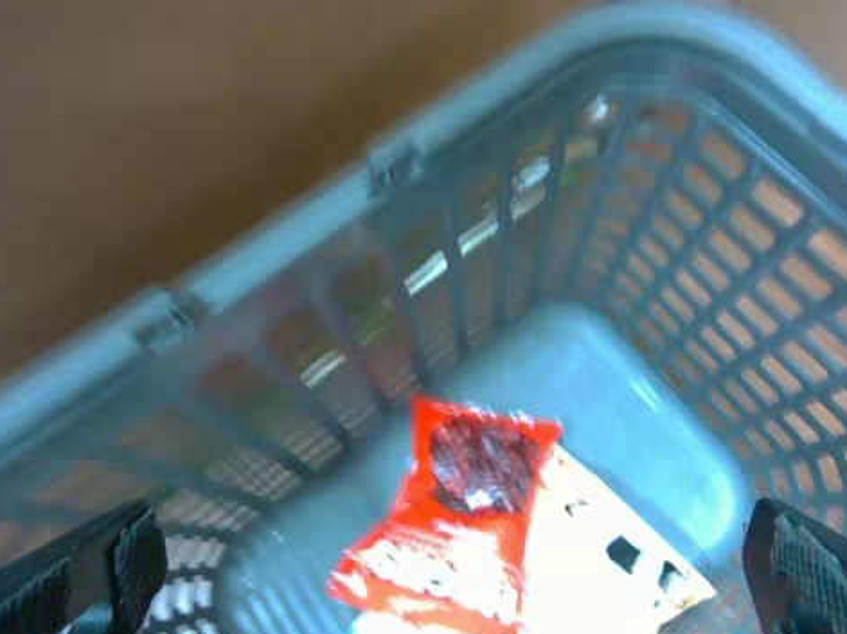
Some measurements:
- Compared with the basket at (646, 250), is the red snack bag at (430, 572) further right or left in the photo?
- left
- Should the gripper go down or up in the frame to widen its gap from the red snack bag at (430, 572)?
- up
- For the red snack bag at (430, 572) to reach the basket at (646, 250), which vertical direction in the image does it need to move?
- up
